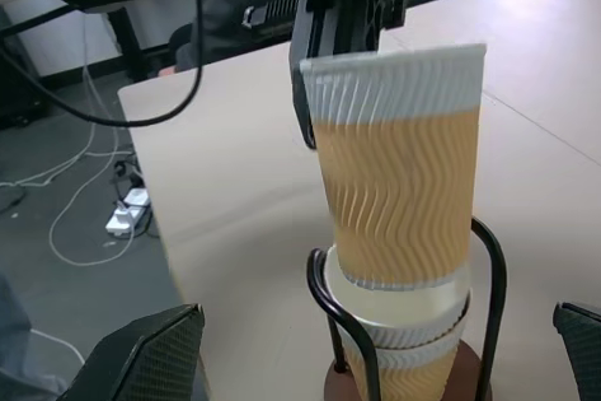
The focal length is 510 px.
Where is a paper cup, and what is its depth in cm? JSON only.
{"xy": [397, 115], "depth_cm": 16.1}
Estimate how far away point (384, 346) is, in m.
0.229
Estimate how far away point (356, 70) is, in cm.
15.6
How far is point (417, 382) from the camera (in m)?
0.253
